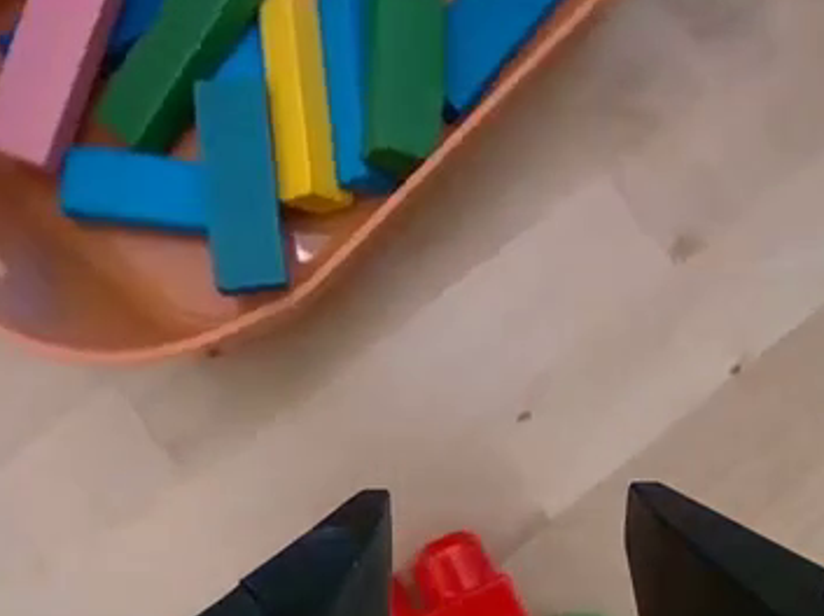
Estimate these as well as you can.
If the gripper slid straight sideways into the blue bar @ [246, 241], which side of the blue bar @ [246, 241], as the camera sees it, would not take the hit, left or right? -> left
In the camera image, if the gripper moves a little to the right, is it moving toward or away from the green bar @ [208, 10]? -> away from
Drag the blue bar @ [246, 241] horizontally toward the nearest side edge of the frame. Which of its sides is at the back, right or left? -> right
